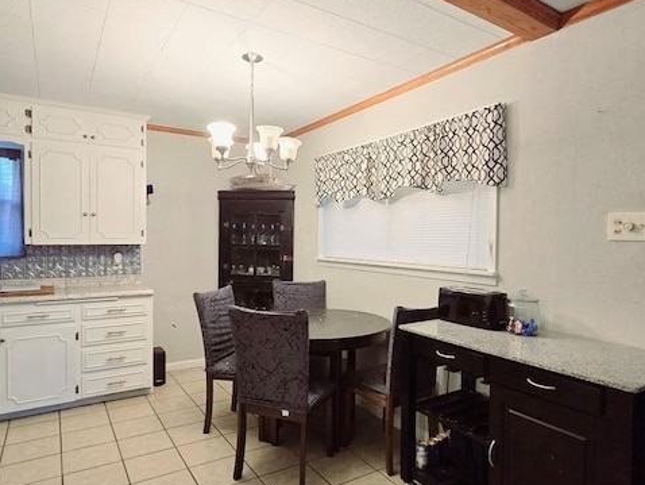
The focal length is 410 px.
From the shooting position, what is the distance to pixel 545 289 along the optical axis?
2.16 meters

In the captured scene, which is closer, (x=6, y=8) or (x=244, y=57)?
(x=6, y=8)

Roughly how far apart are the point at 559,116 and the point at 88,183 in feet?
11.9

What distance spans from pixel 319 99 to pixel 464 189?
4.85ft

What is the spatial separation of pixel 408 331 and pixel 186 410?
2113 millimetres

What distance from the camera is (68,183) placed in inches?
142

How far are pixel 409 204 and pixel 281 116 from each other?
5.35 feet

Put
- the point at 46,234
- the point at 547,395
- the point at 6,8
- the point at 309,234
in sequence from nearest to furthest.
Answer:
the point at 547,395
the point at 6,8
the point at 46,234
the point at 309,234

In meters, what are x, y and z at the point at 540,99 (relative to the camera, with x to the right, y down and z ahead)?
(1.19, -0.78, 2.19)

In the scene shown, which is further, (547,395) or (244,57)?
(244,57)

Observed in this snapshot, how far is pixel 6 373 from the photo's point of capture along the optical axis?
3.15 metres

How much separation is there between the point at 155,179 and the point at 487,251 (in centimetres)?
329

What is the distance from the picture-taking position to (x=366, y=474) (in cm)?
242

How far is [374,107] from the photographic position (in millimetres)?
3377

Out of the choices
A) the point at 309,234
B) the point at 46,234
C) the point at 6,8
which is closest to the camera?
the point at 6,8

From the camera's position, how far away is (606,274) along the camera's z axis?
1.90 meters

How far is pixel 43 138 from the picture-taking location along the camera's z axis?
352 centimetres

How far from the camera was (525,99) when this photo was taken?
2259mm

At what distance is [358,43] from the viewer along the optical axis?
95.0 inches

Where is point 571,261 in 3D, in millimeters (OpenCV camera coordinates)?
(1275, 97, 2049)

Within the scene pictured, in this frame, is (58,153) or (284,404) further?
(58,153)

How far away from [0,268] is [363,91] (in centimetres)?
335

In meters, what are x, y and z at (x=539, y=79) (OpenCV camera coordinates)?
(1.18, -0.89, 2.19)
